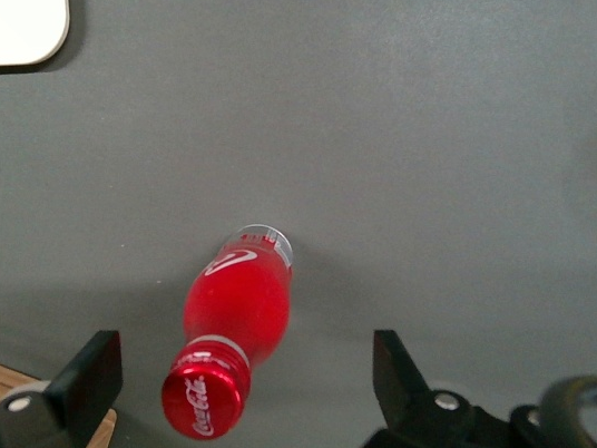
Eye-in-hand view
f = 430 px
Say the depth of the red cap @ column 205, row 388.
13.3 centimetres or so.

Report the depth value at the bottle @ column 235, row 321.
17.1 centimetres from the camera.

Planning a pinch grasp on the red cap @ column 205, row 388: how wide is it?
Something like 2.6 centimetres.

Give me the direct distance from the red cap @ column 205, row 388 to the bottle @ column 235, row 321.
About 3.9 centimetres, straight-line.

